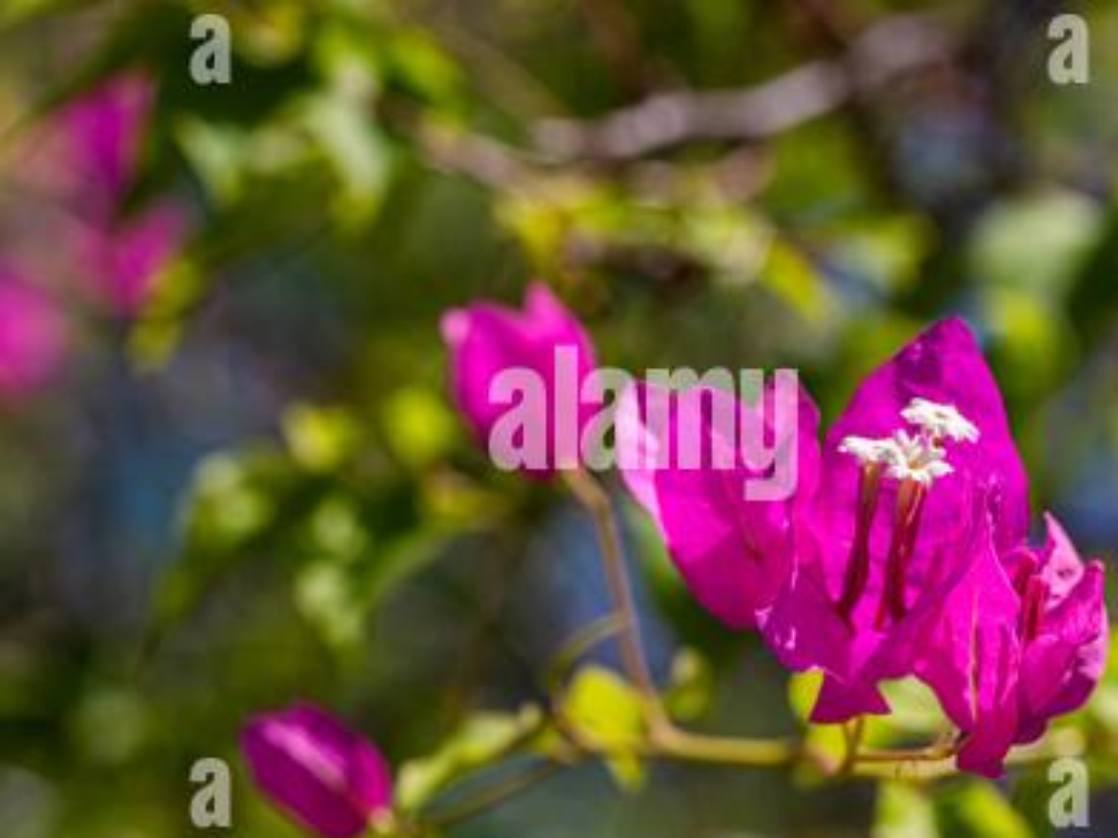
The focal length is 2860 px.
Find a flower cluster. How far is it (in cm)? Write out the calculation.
Location: (793, 553)
Opposite edges: (244, 733), (1093, 562)
Size in pixels = √((1093 - 244)² + (733 - 562)²) = 866 px
Physical size ≈ 11.2 cm
Distance from the camera = focal length × physical size / size in pixels = 2860 × 11.2 / 866 = 37.0 cm
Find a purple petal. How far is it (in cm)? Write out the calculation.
Location: (970, 461)
Opposite edges: (867, 593), (970, 333)
Size in pixels = √((970 - 867)² + (593 - 333)²) = 280 px
Physical size ≈ 3.7 cm
Distance from the camera = focal length × physical size / size in pixels = 2860 × 3.7 / 280 = 37.8 cm
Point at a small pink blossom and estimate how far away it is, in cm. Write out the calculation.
Location: (507, 373)
Opposite edges: (496, 304), (553, 470)
Size in pixels = √((553 - 496)² + (470 - 304)²) = 176 px
Physical size ≈ 2.6 cm
Distance from the camera = focal length × physical size / size in pixels = 2860 × 2.6 / 176 = 42.2 cm
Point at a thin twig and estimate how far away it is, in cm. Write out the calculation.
Location: (619, 590)
Opposite edges: (584, 470), (659, 727)
Size in pixels = √((659 - 584)² + (727 - 470)²) = 268 px
Physical size ≈ 4.0 cm
Distance from the camera = focal length × physical size / size in pixels = 2860 × 4.0 / 268 = 42.7 cm
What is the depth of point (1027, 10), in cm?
66.7
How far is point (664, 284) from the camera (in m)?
0.562
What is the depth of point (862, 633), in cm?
36.4
